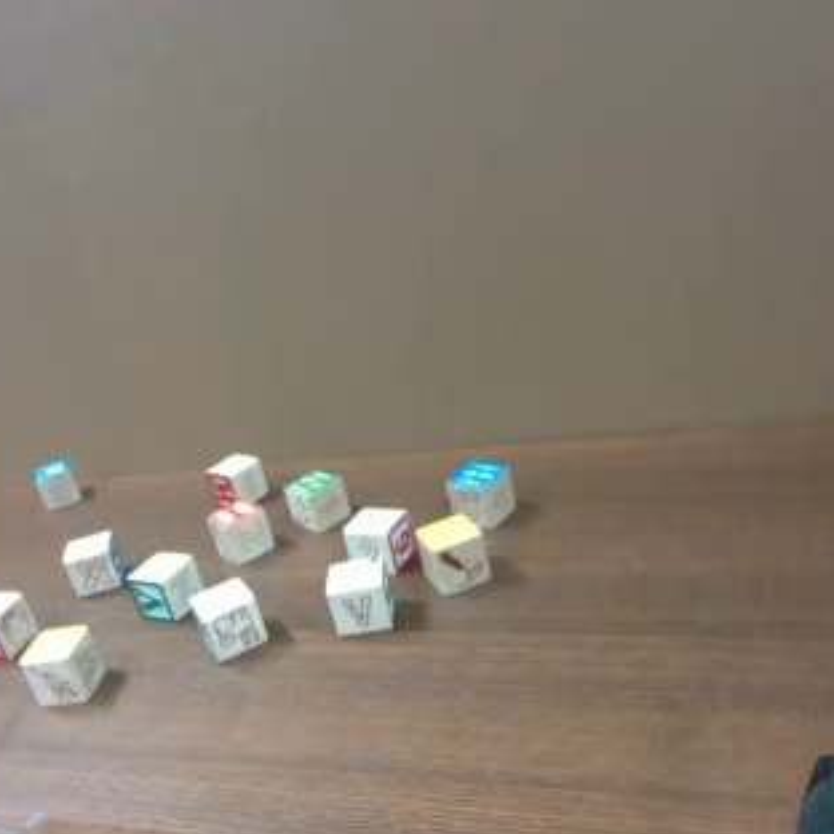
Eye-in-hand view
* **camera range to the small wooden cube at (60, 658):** 0.45 m
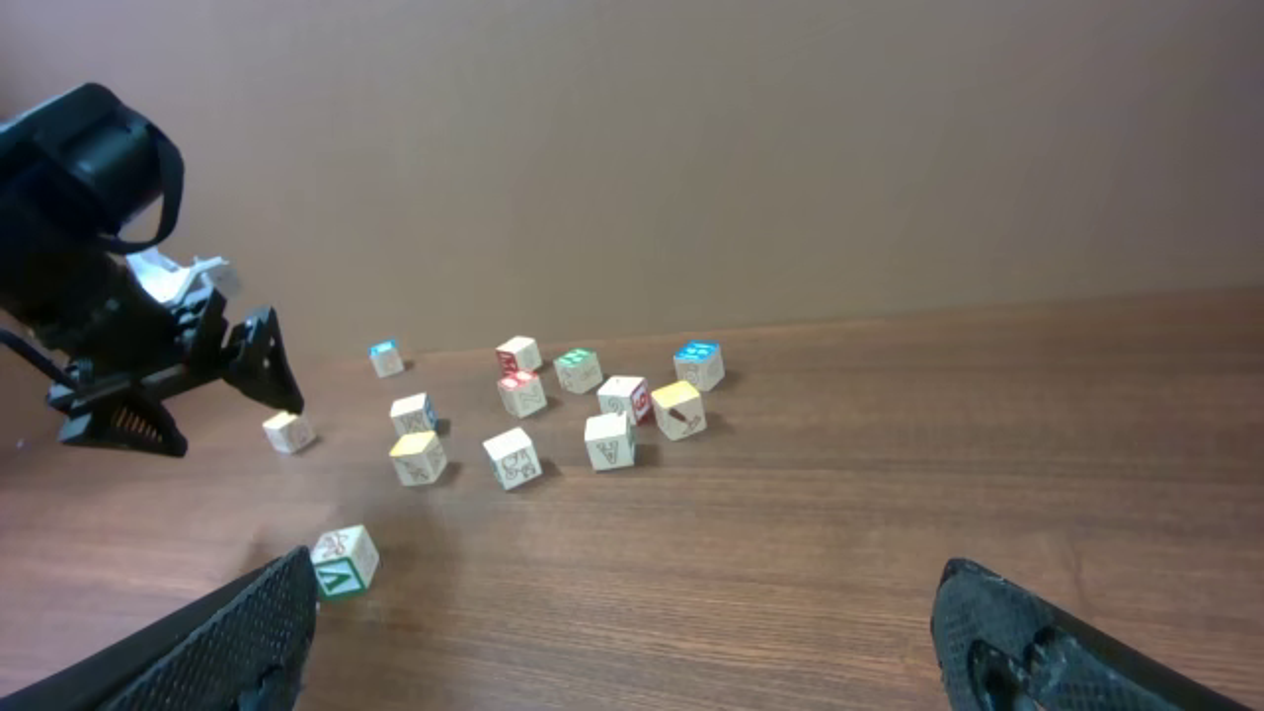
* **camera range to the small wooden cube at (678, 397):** 0.47 m
